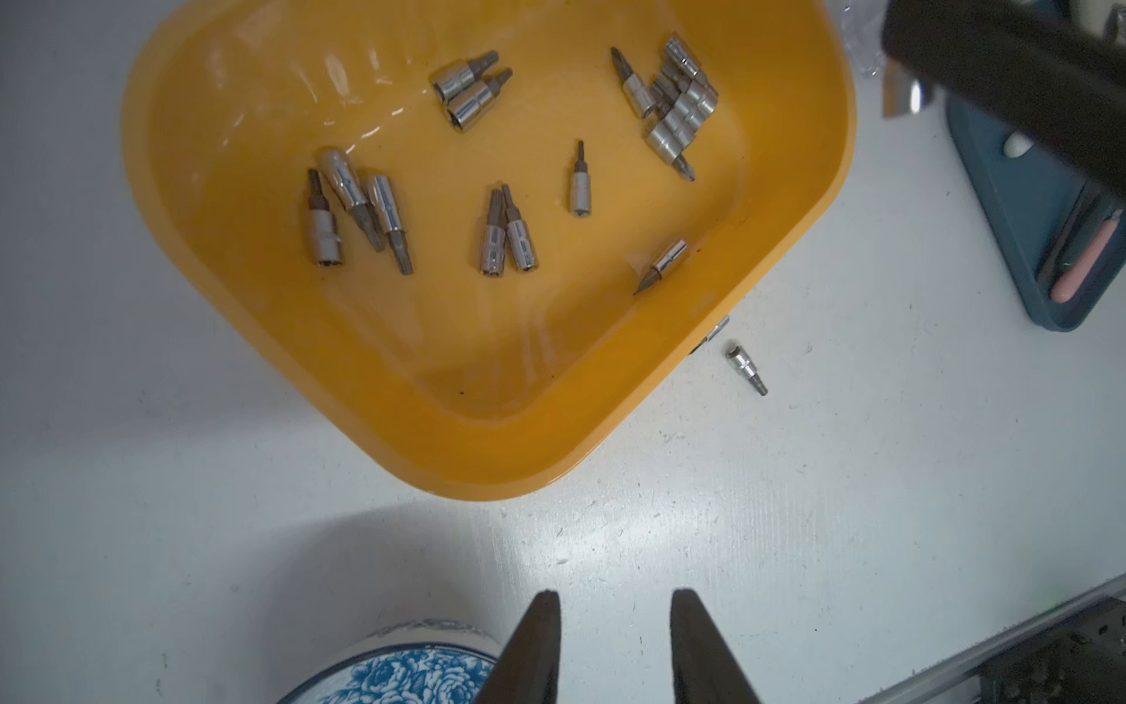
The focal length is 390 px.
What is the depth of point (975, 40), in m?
0.09
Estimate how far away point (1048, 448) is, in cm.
35.1
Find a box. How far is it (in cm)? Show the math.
Pixel: (464, 482)
Opposite edges: (164, 250), (787, 250)
Span in pixels = 787 - 164 = 623 px
Actual span ≈ 21.6 cm
Distance = focal length · actual span / span in pixels = 390 · 21.6 / 623 = 13.5 cm
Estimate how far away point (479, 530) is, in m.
0.20
